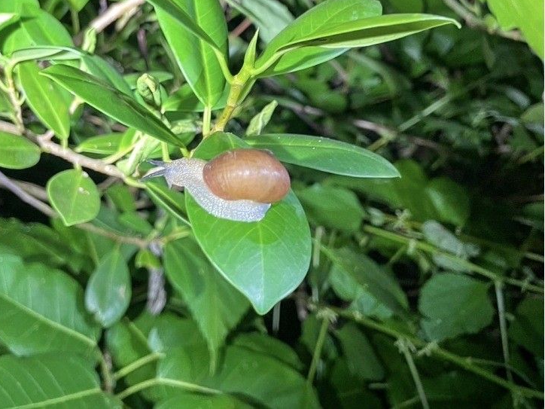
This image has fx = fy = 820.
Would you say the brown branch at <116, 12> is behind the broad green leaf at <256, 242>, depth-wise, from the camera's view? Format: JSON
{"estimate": true}
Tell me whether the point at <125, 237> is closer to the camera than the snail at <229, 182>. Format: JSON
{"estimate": false}
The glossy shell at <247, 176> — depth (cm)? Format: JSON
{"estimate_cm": 22.4}
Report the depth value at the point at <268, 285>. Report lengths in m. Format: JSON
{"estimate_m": 0.216}
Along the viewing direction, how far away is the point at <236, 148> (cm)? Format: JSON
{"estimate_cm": 22.9}
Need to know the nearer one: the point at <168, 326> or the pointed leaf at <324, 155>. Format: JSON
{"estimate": "pointed leaf at <324, 155>"}
